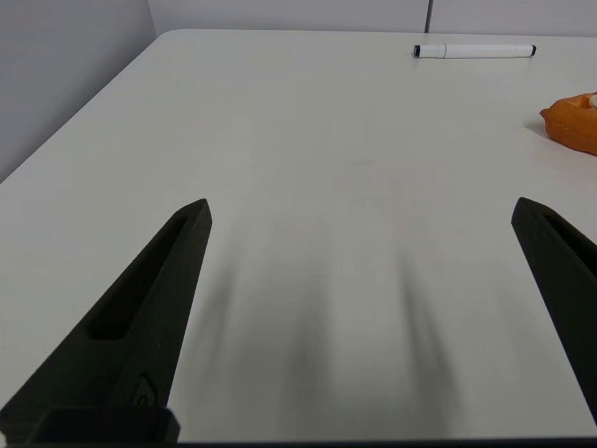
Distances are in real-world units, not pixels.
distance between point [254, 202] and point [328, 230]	2.4 inches
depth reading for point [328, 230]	10.4 inches
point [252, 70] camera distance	18.7 inches
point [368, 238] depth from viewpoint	10.0 inches
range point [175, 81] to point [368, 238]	12.6 inches
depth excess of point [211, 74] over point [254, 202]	7.0 inches
